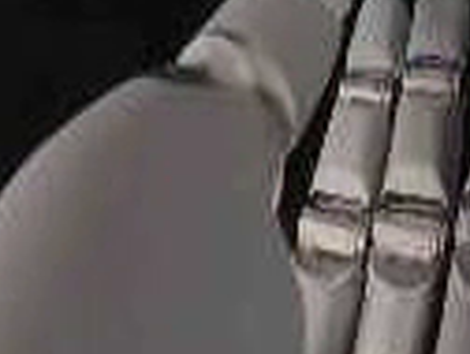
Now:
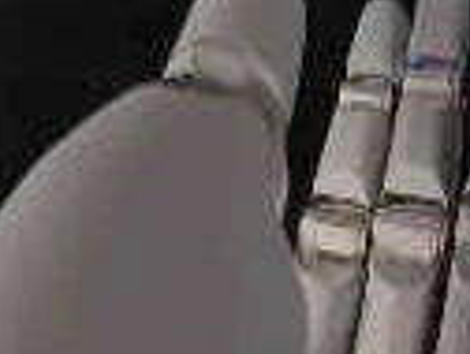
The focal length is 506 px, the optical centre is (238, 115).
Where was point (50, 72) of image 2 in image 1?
[9, 53]
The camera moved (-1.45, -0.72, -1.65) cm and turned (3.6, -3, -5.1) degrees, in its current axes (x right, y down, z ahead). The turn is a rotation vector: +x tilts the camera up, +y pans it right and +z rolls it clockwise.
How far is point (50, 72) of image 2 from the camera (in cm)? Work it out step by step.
Same point in image 1: (9, 53)
Lens distortion: too large to triangulate
Depth by eye: about 100.8 cm
